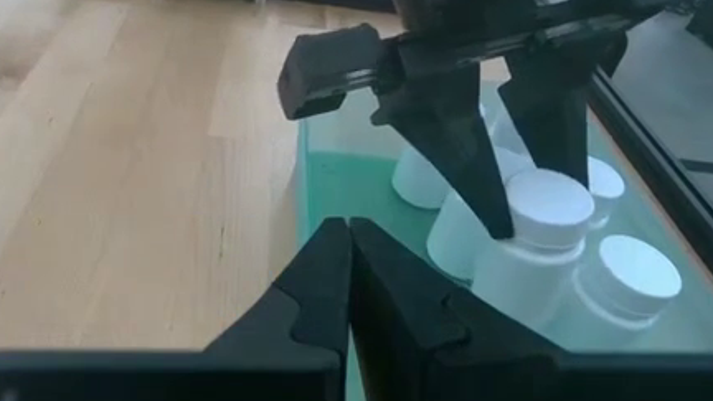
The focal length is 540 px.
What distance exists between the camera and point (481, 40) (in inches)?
9.15

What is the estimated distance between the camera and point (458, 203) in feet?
0.968

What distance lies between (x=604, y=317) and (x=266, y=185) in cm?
19.6

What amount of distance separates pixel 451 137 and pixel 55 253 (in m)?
0.206

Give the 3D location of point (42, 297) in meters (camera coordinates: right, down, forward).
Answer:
(-0.152, 0.047, 0.245)

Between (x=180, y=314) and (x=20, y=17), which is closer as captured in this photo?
(x=180, y=314)

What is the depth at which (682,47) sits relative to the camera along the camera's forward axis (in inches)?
118.54

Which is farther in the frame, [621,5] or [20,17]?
[20,17]

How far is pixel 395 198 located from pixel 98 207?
0.600 feet

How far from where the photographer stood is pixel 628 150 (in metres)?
0.453

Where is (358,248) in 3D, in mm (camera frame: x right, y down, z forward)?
(0, 8, 93)

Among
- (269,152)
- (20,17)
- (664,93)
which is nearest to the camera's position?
(269,152)

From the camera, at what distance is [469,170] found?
238 millimetres

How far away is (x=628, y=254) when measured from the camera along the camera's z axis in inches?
10.29

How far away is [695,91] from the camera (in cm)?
262.4

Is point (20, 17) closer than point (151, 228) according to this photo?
No

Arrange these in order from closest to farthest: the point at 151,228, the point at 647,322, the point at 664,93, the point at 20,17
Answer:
1. the point at 647,322
2. the point at 151,228
3. the point at 20,17
4. the point at 664,93

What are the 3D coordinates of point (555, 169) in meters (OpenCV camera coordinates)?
(0.094, -0.016, 0.269)

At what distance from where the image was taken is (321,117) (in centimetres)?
38.2

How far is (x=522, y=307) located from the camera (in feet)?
0.873

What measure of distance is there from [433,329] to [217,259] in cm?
23.7

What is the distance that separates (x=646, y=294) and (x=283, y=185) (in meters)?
0.201

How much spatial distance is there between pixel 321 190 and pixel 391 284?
0.882ft
